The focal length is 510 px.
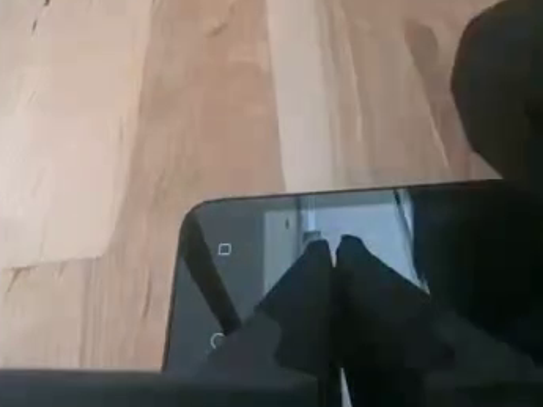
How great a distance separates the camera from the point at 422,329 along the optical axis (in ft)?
0.22

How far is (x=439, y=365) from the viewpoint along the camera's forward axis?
2.33 inches

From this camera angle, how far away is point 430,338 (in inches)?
2.58

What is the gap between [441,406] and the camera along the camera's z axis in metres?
0.05

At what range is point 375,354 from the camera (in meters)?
0.08

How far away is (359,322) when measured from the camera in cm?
8.2

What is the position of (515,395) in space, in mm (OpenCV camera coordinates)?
(19, 15, 40)

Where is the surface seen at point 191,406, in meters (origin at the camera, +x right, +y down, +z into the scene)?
(-0.005, 0.014, 0.035)

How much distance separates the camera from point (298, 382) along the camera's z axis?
0.114ft

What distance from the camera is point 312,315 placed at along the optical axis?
73mm

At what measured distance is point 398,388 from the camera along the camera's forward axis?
0.216 feet

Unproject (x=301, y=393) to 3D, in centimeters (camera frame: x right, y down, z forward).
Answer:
(0.2, 1.3, 3.5)
